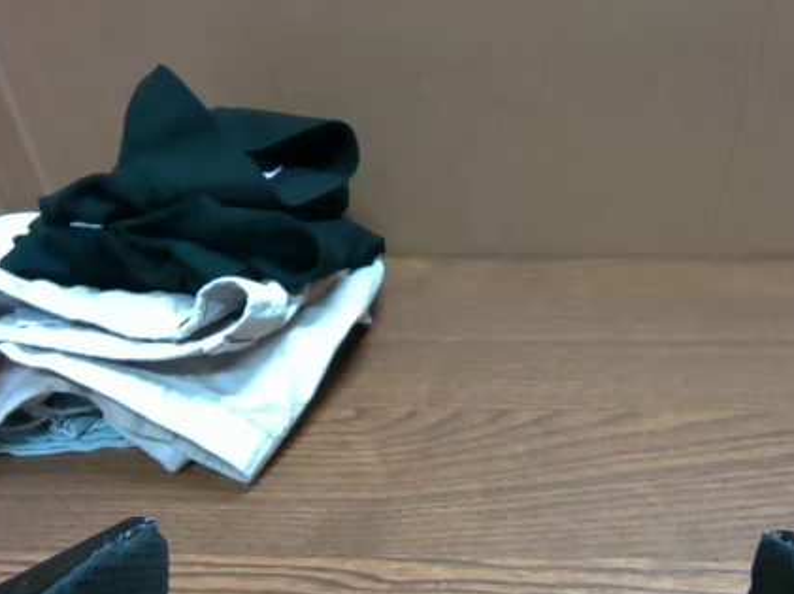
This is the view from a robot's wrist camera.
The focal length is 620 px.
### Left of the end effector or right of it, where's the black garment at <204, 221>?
left

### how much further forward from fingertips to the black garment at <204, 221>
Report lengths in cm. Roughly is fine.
28

